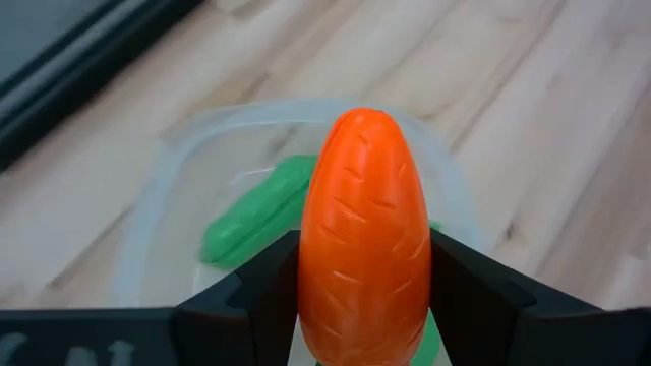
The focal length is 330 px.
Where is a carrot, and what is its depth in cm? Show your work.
Location: (364, 259)
Edges: (301, 236), (428, 236)
Span in pixels = 428 − 301 = 127 px
Actual span ≈ 3.4 cm
Distance = focal length × actual span ÷ span in pixels = 330 × 3.4 ÷ 127 = 8.8 cm
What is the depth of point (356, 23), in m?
0.264
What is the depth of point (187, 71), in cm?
25.7
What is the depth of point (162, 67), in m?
0.261
